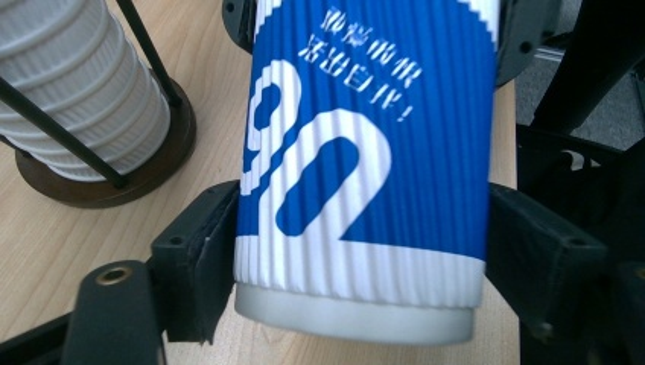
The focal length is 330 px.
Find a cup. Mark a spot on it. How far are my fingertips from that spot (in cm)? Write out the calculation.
Where the fingertips would meet: at (351, 204), depth ≈ 11.4 cm
Cup: at (361, 242), depth ≈ 6.3 cm
Ahead = object depth - fingertip depth = 6.3 - 11.4 = -5.1 cm
Right of the fingertips ≈ -0.2 cm
Down from the fingertips ≈ 0.4 cm
Distance = sqrt(ahead^2 + right^2 + down^2) = sqrt((-5.1)^2 + (-0.2)^2 + 0.4^2) = 5.1 cm
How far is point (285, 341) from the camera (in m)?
0.17
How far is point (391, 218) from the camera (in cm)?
6.3
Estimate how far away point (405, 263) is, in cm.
6.3
